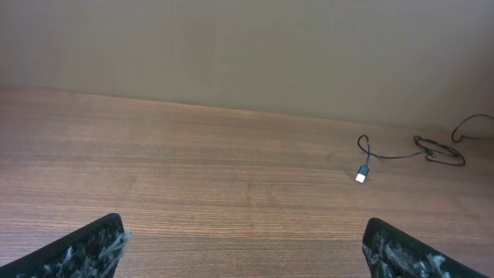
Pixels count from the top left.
Operator: What is the fingertip distance to the small plug at (364, 169) in centimetres? A rough figure will do. Write numbers in words.
Robot: forty-two centimetres
